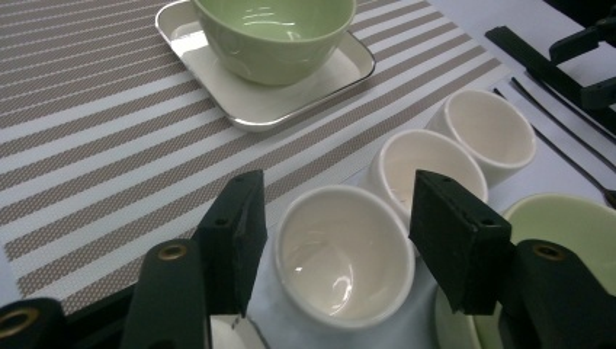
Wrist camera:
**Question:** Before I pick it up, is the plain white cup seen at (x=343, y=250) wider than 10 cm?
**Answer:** Nope.

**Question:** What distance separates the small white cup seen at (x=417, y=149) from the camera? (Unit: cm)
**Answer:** 19.0

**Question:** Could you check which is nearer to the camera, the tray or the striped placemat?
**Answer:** striped placemat

